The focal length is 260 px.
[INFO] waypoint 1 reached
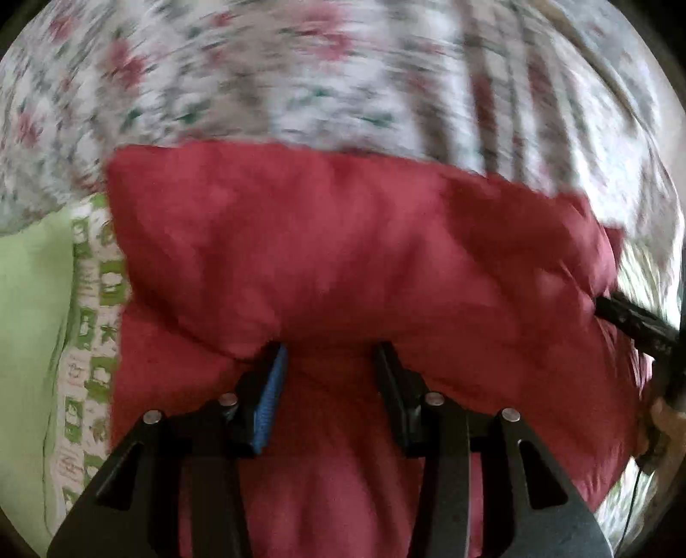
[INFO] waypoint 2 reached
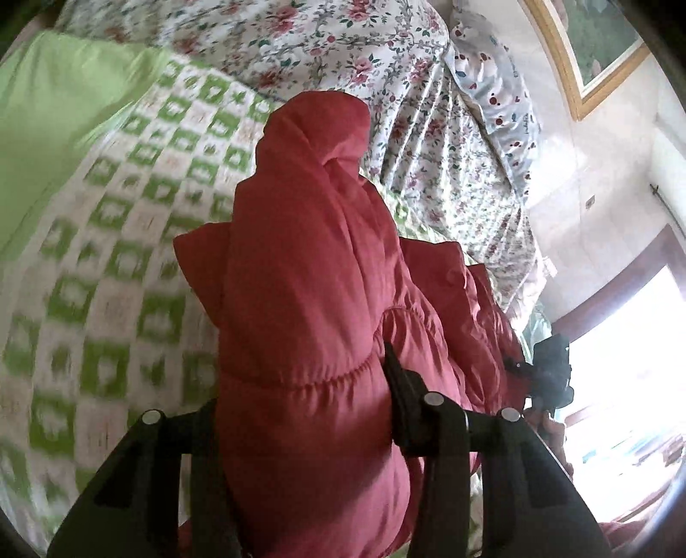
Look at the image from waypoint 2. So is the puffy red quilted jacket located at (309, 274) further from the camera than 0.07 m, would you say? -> Yes.
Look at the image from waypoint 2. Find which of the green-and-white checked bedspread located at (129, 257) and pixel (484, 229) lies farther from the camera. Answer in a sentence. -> Pixel (484, 229) is the farther one.
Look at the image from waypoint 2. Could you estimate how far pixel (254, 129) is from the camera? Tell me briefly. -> Looks like 0.338 m.
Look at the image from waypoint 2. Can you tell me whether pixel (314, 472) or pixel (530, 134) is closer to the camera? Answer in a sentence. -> Pixel (314, 472) is closest.
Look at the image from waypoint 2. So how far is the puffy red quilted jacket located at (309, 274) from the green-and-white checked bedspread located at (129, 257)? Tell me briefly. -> Around 0.194 m.
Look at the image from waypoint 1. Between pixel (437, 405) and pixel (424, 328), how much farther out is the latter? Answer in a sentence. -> Pixel (424, 328) sits 0.048 m further back.
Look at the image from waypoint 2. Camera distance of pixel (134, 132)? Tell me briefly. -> Depth: 0.226 m.
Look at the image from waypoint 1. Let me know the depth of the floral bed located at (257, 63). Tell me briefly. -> Depth: 0.122 m.
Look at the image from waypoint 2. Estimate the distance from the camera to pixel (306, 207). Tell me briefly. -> 0.098 m.
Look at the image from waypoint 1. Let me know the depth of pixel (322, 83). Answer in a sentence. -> I'd estimate 0.136 m.
